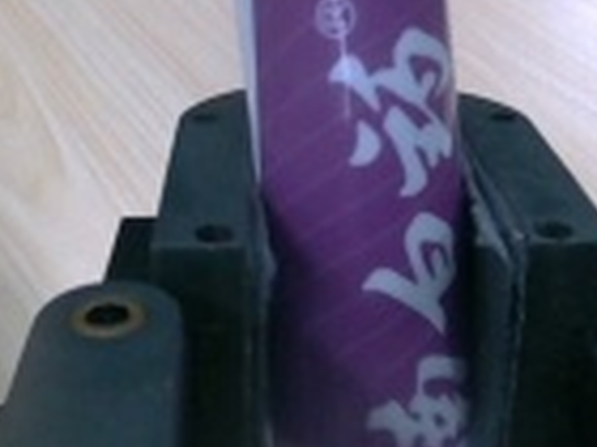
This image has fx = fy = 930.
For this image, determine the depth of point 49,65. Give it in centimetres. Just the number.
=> 42.0
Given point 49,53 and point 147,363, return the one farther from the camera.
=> point 49,53
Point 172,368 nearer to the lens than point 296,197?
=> Yes.
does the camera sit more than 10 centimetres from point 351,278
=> No.
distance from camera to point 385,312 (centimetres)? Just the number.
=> 8.4
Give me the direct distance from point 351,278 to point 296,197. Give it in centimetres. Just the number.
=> 0.9
